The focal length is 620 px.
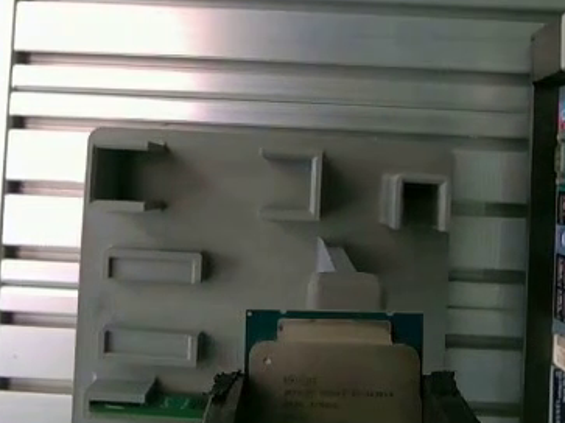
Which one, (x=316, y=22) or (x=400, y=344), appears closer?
(x=400, y=344)

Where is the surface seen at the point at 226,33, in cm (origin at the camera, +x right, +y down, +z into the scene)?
(-3.4, -10.9, 37.0)

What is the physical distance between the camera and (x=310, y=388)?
157mm

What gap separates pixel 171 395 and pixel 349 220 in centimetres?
14.5

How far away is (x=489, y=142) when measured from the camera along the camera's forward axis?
36.9 cm

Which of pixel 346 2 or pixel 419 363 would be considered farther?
pixel 346 2

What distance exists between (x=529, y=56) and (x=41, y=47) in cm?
29.9

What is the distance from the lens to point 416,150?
0.364m

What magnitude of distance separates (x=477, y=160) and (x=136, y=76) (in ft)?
0.699

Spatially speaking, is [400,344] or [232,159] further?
[232,159]

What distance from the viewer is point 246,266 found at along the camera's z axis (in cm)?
37.0

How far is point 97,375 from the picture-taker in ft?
1.233

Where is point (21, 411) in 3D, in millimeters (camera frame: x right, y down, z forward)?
(-158, 120, 388)

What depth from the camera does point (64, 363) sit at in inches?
15.12

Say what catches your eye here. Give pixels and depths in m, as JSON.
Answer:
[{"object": "cpu", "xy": [330, 420], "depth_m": 0.157}]

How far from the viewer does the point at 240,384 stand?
0.149 meters

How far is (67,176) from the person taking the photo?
1.244ft

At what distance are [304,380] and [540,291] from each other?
24.2 cm
